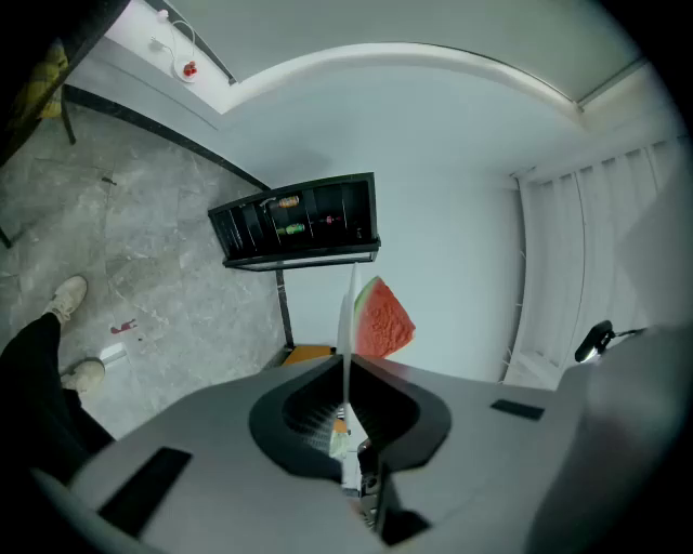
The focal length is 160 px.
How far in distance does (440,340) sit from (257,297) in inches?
69.08

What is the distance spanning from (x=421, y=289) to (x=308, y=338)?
48.50 inches

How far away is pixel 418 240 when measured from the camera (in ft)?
4.316

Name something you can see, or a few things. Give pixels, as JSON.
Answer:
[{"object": "plate", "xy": [348, 324]}, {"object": "wedge", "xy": [382, 319]}]

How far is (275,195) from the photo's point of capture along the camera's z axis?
75.9cm

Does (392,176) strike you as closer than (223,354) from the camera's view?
No

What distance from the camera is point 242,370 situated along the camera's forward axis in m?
1.053

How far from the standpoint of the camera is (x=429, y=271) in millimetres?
1337

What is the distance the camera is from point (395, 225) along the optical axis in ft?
4.352

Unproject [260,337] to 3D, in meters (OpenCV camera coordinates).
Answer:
(-0.767, 0.544, 1.315)

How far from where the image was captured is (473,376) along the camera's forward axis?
4.556 feet

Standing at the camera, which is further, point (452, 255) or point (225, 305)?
point (452, 255)

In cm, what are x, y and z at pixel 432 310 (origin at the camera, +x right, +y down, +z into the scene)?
(78.9, 30.8, 137.9)

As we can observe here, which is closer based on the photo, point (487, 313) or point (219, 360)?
point (219, 360)

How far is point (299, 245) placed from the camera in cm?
94.8

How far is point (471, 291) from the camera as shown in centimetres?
129.8

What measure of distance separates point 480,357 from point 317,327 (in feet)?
5.847

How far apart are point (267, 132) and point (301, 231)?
0.635 metres
